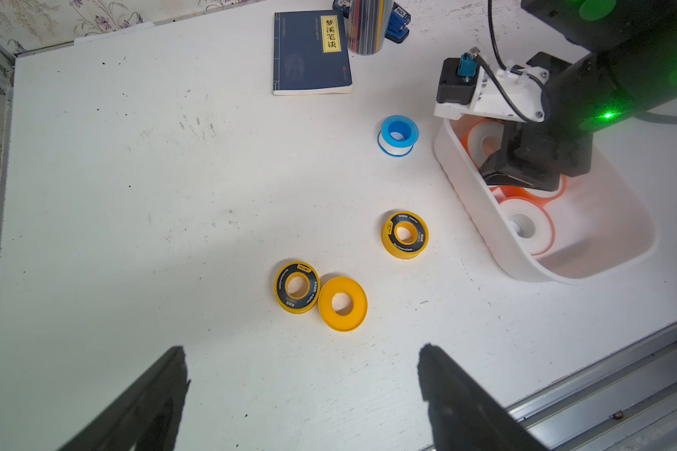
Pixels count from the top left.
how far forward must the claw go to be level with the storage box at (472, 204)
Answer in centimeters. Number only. 24.5
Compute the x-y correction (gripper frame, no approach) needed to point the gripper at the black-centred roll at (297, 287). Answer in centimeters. 1.8 to the left and 13.8 down
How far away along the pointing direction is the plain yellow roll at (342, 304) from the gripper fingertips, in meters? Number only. 0.175
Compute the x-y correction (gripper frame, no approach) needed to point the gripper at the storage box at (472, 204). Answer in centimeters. 20.4 to the right and 6.3 down
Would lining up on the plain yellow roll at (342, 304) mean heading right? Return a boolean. true
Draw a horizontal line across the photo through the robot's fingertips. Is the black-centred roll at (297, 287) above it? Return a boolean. true
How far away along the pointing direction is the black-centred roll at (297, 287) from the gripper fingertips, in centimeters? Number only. 18.6
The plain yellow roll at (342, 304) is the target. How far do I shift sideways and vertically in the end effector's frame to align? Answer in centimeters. 3.6 to the right and 15.3 down
